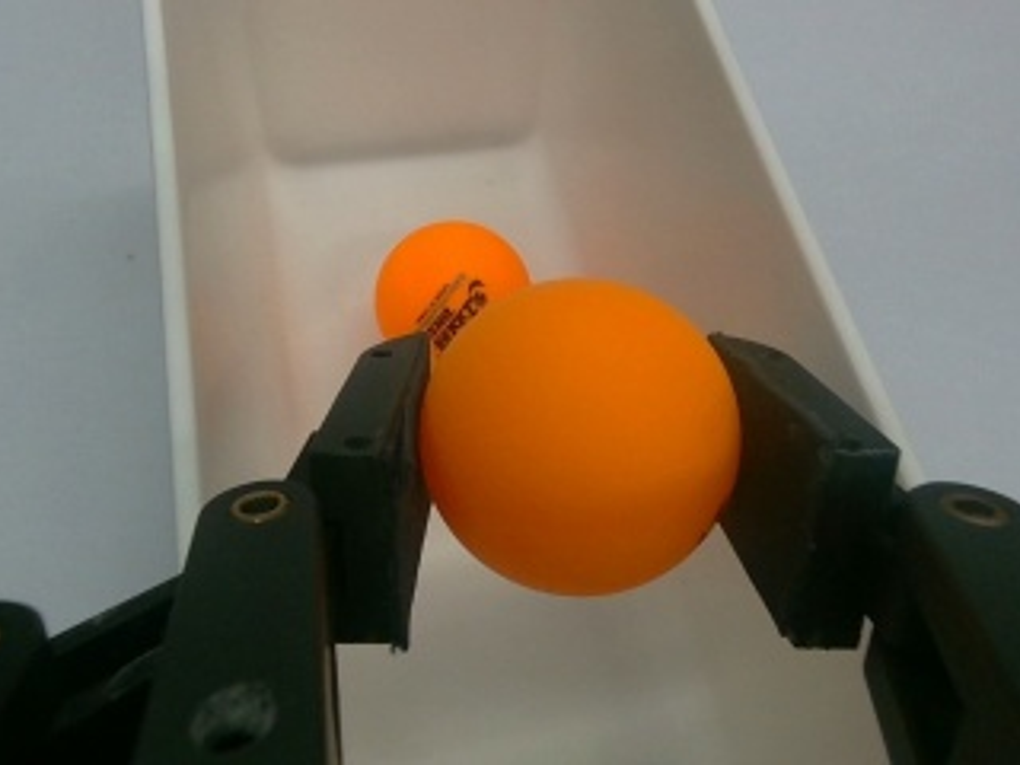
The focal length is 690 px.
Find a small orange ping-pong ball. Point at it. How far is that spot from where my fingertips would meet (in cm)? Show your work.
Where the fingertips would meet: at (559, 395), depth ≈ 11.2 cm
Small orange ping-pong ball: at (454, 266), depth ≈ 16.4 cm
Forward = object depth − fingertip depth = 16.4 − 11.2 = 5.2 cm
Right of the fingertips ≈ -2.0 cm
Down from the fingertips ≈ -3.0 cm
Total distance = √(forward² + right² + down²) = √(5.2² + (-2.0)² + (-3.0)²) = 6.3 cm
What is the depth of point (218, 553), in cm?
6.4
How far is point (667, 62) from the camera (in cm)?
13.8
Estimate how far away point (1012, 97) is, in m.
0.261
